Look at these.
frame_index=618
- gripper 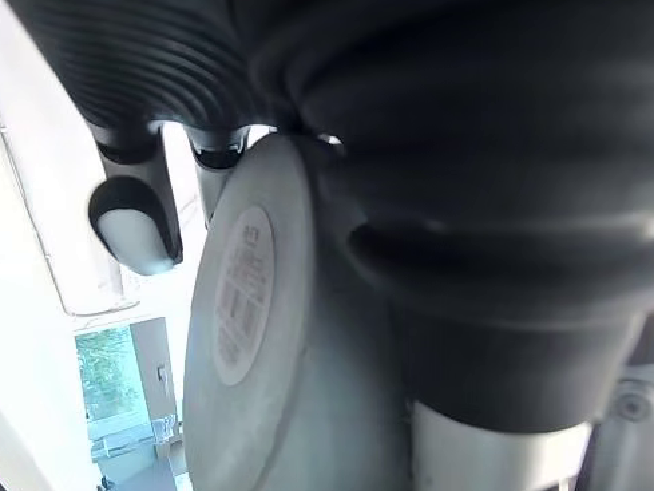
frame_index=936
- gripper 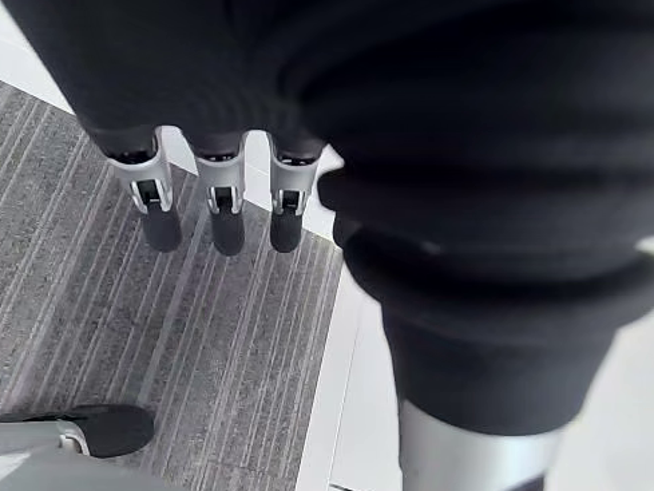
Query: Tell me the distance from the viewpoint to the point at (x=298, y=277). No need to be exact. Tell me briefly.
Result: The camera is 740 millimetres from the point at (x=298, y=277).
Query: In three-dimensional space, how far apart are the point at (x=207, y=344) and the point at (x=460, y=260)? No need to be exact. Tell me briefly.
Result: That's roughly 620 millimetres.
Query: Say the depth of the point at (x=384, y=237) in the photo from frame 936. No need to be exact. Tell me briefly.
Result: The camera is 73 millimetres from the point at (x=384, y=237) in the photo from frame 936.
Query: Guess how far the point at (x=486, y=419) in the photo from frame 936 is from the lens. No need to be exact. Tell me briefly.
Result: It's about 68 millimetres away.
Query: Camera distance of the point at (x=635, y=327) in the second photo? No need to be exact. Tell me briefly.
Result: 334 millimetres.
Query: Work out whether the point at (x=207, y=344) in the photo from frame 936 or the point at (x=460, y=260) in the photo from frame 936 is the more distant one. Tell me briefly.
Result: The point at (x=207, y=344) in the photo from frame 936 is deeper.
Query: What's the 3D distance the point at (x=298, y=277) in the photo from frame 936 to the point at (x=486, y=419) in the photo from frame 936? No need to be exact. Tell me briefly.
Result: It's about 678 millimetres.
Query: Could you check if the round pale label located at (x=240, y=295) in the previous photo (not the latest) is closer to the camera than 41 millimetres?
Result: No.
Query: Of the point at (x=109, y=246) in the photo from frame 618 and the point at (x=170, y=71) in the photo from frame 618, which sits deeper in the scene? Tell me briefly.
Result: That would be the point at (x=109, y=246) in the photo from frame 618.
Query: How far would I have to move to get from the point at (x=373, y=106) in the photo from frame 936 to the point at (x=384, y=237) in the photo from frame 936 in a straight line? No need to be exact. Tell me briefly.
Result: Somewhere around 22 millimetres.
